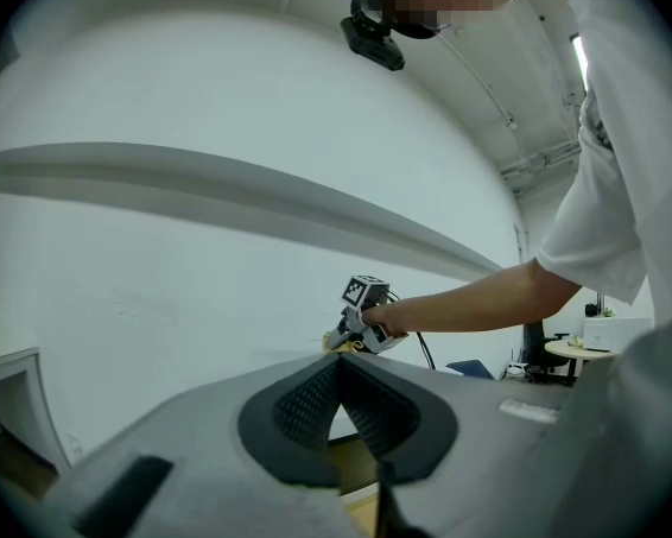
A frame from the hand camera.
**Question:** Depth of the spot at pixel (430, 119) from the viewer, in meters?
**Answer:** 1.113 meters

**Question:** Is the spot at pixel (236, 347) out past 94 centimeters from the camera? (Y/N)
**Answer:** N

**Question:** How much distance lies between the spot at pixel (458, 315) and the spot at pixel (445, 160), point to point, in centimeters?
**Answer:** 133.3 centimeters

